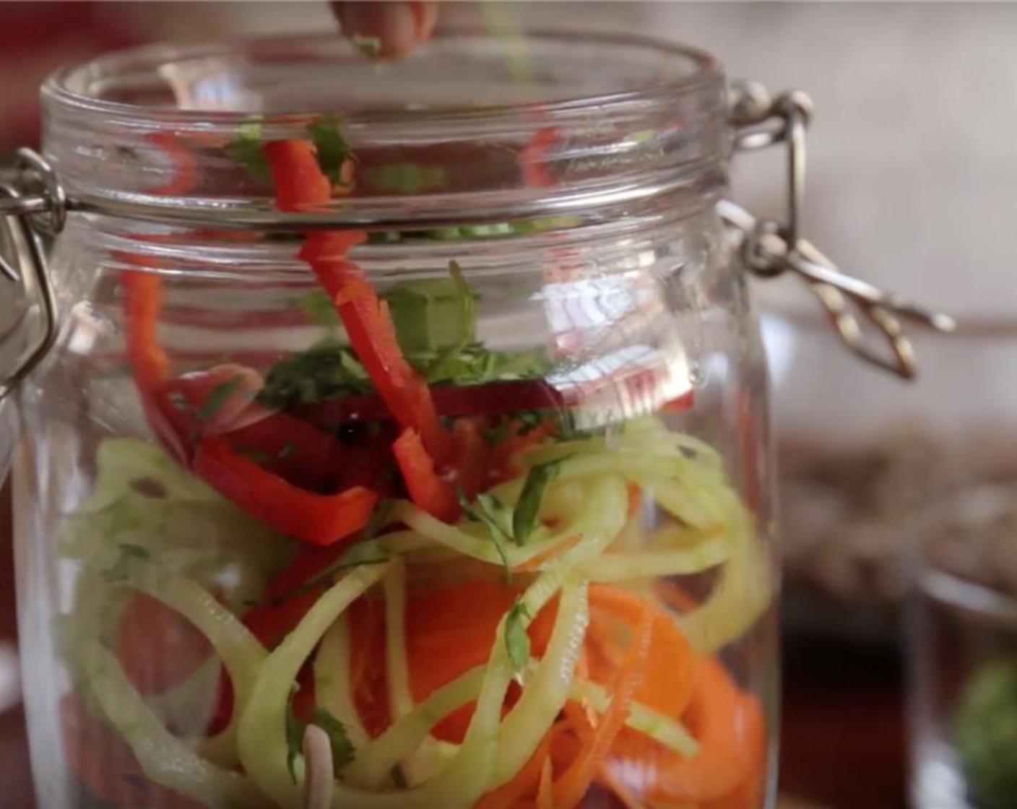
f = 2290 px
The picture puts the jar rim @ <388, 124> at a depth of 28.6 cm.
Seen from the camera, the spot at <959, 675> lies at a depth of 42.0 cm.
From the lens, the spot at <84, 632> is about 30.7 cm away.
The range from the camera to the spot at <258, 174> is 29.0 cm.
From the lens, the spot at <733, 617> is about 31.8 cm away.
